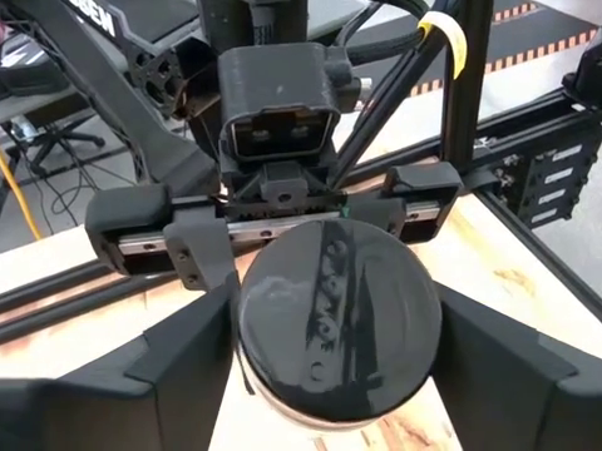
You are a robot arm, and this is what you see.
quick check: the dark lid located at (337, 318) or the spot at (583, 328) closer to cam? dark lid located at (337, 318)
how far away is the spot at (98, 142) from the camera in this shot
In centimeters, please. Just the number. 255.4
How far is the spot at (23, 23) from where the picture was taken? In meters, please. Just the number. 0.374
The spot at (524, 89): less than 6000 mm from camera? Yes
